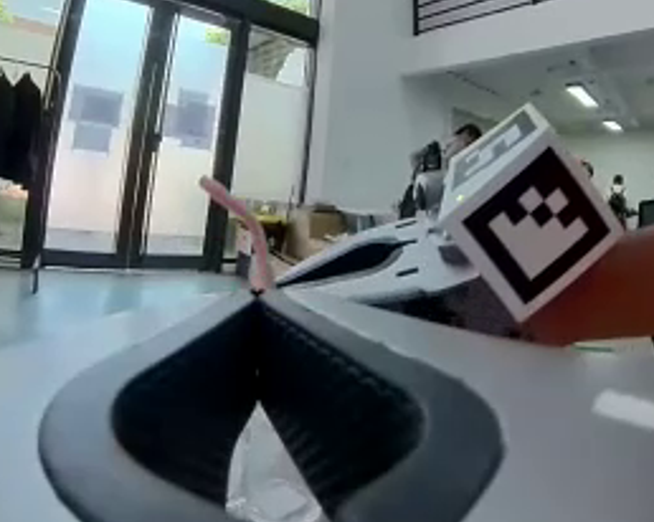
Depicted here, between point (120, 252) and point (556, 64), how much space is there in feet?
16.671

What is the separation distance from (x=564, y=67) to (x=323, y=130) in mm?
3072

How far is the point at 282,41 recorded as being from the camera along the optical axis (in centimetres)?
347.7

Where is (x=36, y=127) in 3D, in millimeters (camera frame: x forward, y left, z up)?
(1921, 1845, 714)

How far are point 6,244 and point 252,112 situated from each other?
8.129 ft

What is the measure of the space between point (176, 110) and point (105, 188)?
92.1cm

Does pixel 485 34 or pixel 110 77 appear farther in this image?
pixel 485 34

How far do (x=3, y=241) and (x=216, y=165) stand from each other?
6.307 feet

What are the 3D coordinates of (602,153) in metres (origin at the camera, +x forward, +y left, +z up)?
(6.427, -5.157, 1.564)

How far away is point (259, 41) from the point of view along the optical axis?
10.841ft

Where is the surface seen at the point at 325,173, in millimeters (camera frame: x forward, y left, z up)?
(3926, 1, 881)

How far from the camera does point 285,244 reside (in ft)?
12.398

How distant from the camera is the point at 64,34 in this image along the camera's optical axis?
2.099 m

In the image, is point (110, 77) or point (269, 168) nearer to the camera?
point (110, 77)

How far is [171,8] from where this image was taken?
8.628ft

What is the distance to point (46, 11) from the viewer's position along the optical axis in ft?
6.480

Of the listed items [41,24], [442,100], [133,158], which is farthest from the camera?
[442,100]

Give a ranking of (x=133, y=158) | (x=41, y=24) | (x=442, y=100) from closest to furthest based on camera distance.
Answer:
(x=41, y=24), (x=133, y=158), (x=442, y=100)

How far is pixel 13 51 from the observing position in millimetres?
1932

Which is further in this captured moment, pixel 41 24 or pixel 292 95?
pixel 292 95

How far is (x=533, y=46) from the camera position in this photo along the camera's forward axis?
326.9 cm

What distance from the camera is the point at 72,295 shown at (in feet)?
7.660

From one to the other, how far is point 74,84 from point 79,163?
2.096 feet
